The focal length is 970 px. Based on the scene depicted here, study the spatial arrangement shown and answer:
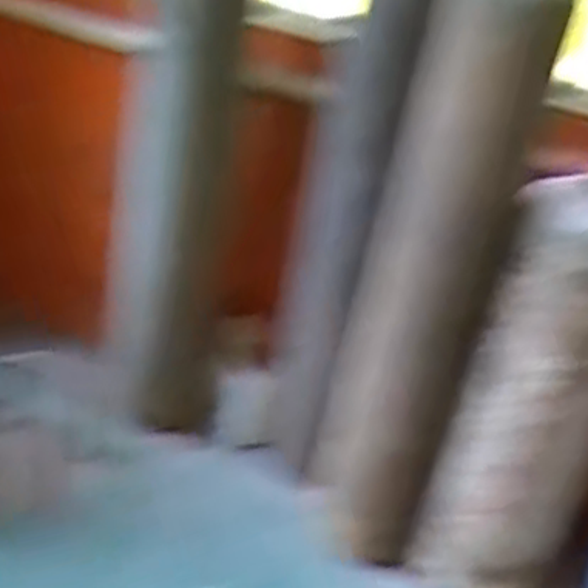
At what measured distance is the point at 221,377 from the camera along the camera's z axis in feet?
7.554

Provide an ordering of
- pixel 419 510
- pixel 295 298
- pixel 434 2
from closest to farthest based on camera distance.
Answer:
pixel 434 2 < pixel 419 510 < pixel 295 298

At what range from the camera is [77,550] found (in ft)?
6.397

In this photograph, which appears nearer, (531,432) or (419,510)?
(531,432)

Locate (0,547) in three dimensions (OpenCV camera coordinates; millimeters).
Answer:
(-589, 508, 1907)

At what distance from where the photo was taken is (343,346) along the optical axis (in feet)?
6.970

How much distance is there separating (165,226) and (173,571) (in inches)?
31.78

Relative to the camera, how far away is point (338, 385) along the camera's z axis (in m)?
2.115

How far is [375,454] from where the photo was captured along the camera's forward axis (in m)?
2.048

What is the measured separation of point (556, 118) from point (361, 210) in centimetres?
47.2

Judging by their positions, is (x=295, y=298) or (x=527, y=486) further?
(x=295, y=298)

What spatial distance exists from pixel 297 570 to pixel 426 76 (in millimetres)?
999

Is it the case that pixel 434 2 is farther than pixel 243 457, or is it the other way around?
pixel 243 457

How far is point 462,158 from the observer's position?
1.772 metres

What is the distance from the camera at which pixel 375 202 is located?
192.5 centimetres

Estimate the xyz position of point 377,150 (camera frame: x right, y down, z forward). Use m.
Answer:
(0.157, -0.271, 1.843)

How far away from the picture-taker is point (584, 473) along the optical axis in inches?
70.88

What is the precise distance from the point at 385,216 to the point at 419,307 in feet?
0.662

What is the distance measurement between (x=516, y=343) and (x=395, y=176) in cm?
40.4

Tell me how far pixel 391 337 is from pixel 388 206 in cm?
29.5

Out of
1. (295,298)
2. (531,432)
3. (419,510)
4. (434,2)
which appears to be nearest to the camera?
(434,2)

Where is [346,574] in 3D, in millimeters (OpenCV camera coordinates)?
(107, 573, 1956)

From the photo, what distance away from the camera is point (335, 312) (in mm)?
2150
